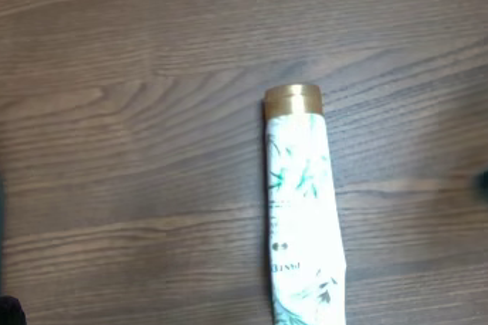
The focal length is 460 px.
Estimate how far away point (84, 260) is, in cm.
39.1
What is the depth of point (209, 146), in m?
0.406
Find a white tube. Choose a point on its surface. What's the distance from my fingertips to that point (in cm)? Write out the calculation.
Where the fingertips would meet: pixel (254, 324), depth ≈ 9.5 cm
White tube: pixel (305, 236), depth ≈ 35.5 cm
Forward = object depth - fingertip depth = 35.5 - 9.5 = 26.0 cm
Right of the fingertips ≈ 3.7 cm
Down from the fingertips ≈ 2.4 cm
Distance = √(forward² + right² + down²) = √(26.0² + 3.7² + 2.4²) = 26.4 cm
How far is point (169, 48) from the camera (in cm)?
41.7
